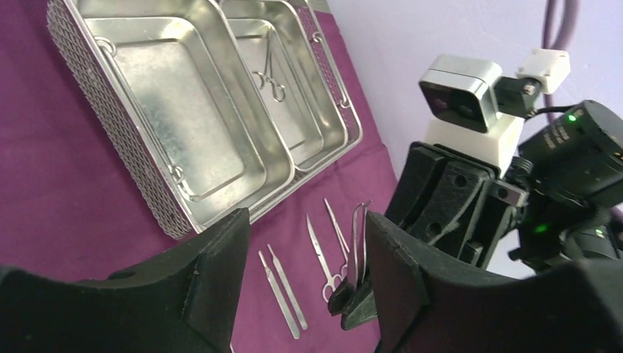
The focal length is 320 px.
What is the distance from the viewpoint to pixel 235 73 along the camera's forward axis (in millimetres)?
383

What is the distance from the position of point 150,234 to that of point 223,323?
22.6cm

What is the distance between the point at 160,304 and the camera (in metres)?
0.061

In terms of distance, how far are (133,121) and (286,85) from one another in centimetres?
28.9

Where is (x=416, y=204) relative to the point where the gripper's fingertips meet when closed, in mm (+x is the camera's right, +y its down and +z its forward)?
(71, -1, 57)

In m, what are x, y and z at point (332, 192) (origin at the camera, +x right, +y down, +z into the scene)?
(0.035, 0.023, 0.534)

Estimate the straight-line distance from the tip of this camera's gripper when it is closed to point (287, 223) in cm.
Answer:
29.2

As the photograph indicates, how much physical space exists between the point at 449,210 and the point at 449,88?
0.235 feet

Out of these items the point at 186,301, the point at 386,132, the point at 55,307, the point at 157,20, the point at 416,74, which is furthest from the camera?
the point at 386,132

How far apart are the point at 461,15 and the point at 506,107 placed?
52.1cm

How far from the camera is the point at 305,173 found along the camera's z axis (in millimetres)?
411

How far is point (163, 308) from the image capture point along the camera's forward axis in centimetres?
6.3

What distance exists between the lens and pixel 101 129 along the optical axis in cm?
28.5

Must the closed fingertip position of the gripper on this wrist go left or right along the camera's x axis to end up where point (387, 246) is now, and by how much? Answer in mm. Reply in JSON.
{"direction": "right", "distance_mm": 28}

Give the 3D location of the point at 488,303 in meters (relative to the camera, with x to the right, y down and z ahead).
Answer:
(0.027, 0.019, 0.047)

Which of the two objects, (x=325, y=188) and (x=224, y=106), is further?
(x=325, y=188)

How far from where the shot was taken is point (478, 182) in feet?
0.598

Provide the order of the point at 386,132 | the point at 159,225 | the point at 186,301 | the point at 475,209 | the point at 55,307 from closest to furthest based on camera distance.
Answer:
the point at 55,307 → the point at 186,301 → the point at 475,209 → the point at 159,225 → the point at 386,132

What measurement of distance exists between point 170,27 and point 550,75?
363mm

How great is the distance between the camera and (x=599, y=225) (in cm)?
25.1

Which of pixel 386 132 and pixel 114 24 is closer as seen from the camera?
pixel 114 24

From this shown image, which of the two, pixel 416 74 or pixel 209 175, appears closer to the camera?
pixel 209 175

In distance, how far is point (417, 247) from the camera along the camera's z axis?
0.096 metres

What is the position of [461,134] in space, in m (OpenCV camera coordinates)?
(0.098, -0.029, 0.206)

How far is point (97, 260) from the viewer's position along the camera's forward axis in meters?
0.259

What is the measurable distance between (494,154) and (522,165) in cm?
5.2

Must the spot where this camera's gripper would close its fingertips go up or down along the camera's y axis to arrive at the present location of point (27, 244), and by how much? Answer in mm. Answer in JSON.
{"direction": "down", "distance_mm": 30}
